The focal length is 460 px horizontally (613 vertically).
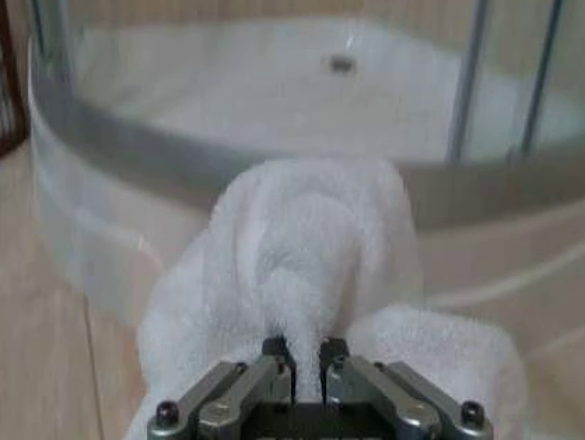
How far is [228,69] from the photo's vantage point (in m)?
1.008

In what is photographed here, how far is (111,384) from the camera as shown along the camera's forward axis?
517 mm

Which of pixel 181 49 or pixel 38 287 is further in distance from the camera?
pixel 181 49

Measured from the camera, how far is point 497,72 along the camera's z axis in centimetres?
46.9

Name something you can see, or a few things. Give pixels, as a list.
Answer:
- towel (311, 258)

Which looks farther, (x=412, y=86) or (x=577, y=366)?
(x=412, y=86)

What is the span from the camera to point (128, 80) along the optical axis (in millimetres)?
904

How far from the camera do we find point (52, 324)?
1.914 feet

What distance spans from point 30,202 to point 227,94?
15.46 inches

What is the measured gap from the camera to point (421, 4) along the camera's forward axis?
103.9 centimetres

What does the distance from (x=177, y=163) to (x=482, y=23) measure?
329mm

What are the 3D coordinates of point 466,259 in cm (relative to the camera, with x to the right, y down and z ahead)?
(19.5, 3.3, 51.0)

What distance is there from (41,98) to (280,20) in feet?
2.372

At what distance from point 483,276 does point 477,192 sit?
0.248ft

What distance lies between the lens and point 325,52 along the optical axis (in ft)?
3.726

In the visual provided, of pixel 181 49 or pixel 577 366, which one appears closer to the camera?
pixel 577 366

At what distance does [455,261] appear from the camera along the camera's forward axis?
1.661 ft

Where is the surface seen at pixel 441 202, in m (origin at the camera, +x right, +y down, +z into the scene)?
(0.160, -0.014, 0.486)
